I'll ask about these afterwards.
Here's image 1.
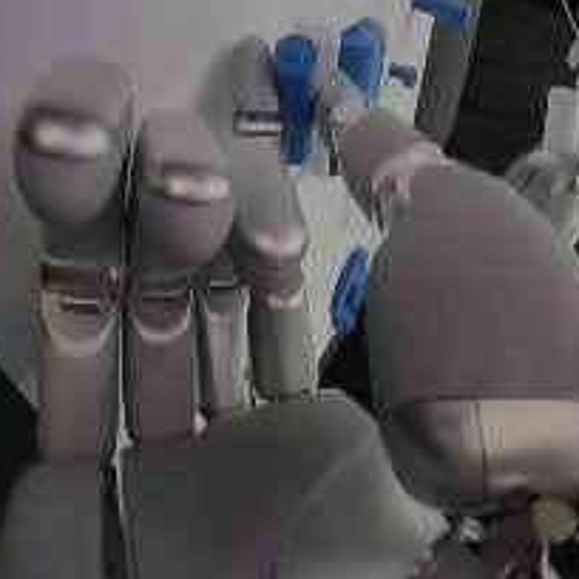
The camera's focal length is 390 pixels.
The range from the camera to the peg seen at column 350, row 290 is 36.8 centimeters.
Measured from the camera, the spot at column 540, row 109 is 140.4 centimeters away.
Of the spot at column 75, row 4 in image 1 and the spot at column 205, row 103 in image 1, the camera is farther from the spot at column 205, row 103 in image 1.
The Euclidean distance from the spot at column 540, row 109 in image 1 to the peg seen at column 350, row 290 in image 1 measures 161.6 centimeters.
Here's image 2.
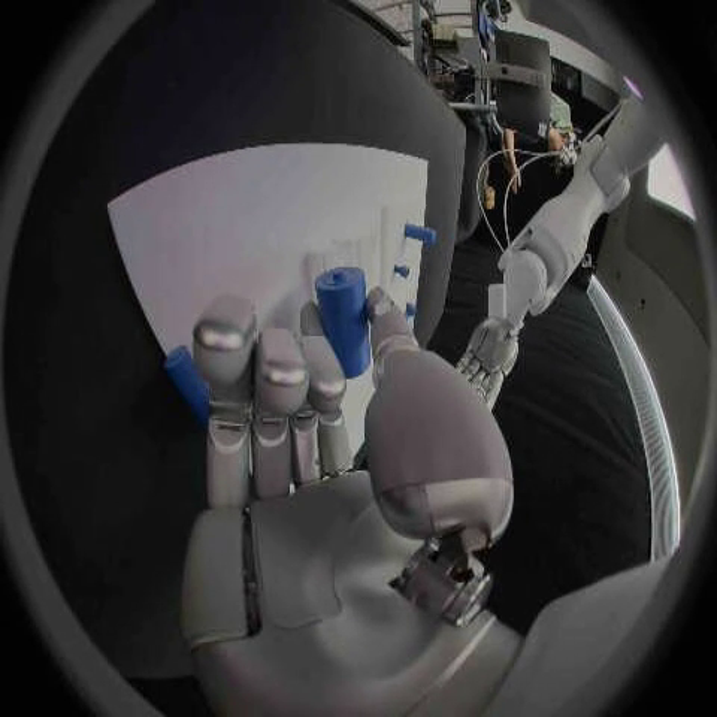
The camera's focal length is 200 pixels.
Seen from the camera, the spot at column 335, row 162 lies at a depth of 13.3 centimeters.
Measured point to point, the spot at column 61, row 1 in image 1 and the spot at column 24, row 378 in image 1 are 9.4 centimeters apart.
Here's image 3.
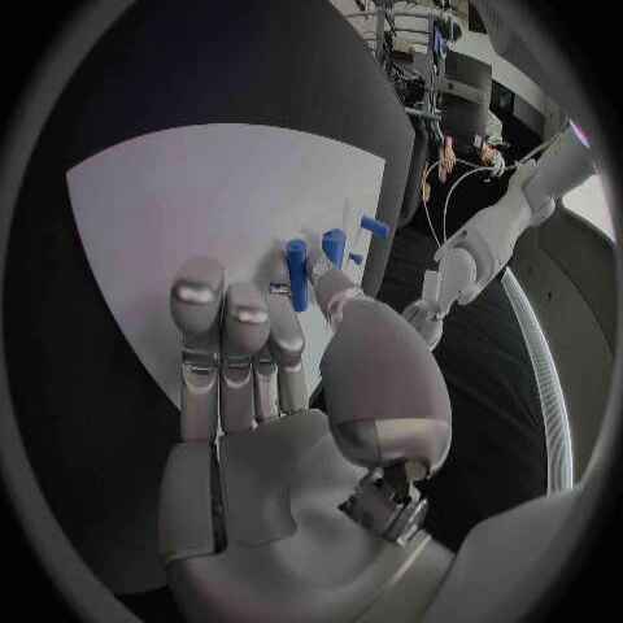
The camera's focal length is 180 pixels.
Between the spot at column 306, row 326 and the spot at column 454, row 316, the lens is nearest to the spot at column 306, row 326.
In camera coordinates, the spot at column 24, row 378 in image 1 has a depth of 11.0 centimeters.
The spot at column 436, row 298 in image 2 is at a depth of 59.7 centimeters.
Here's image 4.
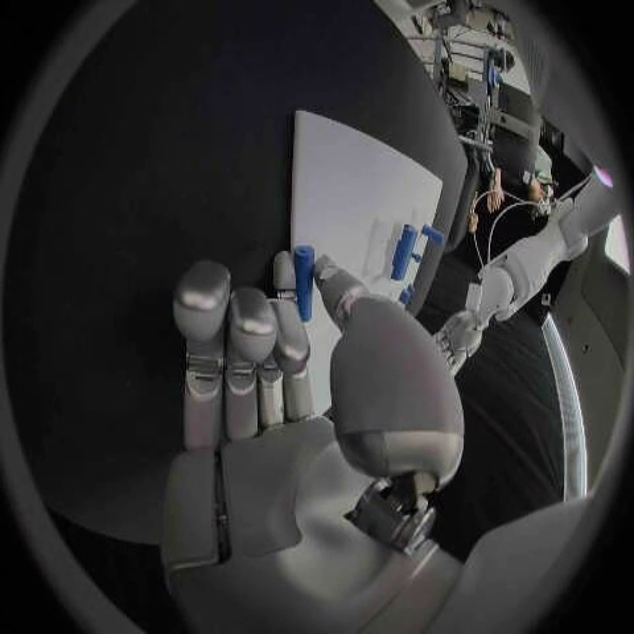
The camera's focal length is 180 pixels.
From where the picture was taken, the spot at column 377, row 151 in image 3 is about 23.0 centimeters away.
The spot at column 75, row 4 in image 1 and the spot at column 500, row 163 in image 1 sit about 143.5 centimeters from each other.
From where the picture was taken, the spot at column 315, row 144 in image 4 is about 10.2 centimeters away.
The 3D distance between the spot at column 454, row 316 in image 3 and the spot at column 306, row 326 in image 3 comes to 164.9 centimeters.
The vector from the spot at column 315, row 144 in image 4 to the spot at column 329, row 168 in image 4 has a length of 2.1 centimeters.
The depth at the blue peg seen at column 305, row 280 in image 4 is 13.5 centimeters.
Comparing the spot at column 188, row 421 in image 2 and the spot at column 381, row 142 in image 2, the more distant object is the spot at column 381, row 142 in image 2.
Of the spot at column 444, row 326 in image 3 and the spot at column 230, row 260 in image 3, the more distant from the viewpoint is the spot at column 444, row 326 in image 3.
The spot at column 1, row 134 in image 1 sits 7.3 centimeters from the camera.
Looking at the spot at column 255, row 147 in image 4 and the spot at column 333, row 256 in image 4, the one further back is the spot at column 333, row 256 in image 4.
